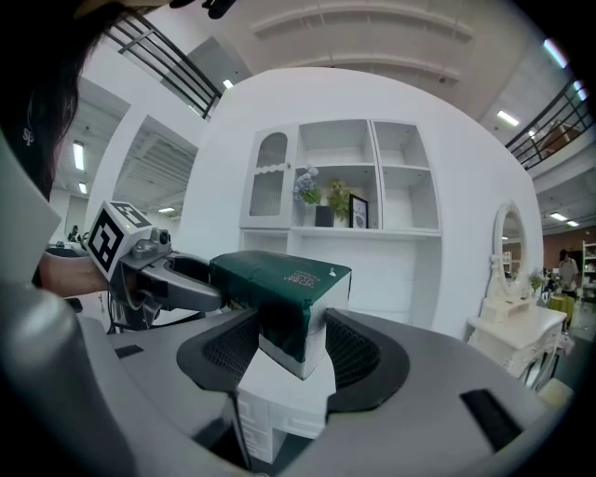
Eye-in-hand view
the depth at the surface at (225, 224)? I need it in centimeters.
about 108.5 cm
Compare the depth of the surface at (387, 169) and the surface at (287, 129). Which is farther?
the surface at (287, 129)
How much distance separates the camera from the surface at (231, 226)? I need it in centimeters.
about 106.4 cm
Which is further off, the surface at (376, 232) or the surface at (243, 137)?
the surface at (243, 137)
i need the depth for the surface at (224, 353)
I need it in centimeters.
about 6.2 cm
Could you tell me how far apart the surface at (243, 137) and the surface at (376, 232) really are? I need it in centimeters.
about 143.1 cm
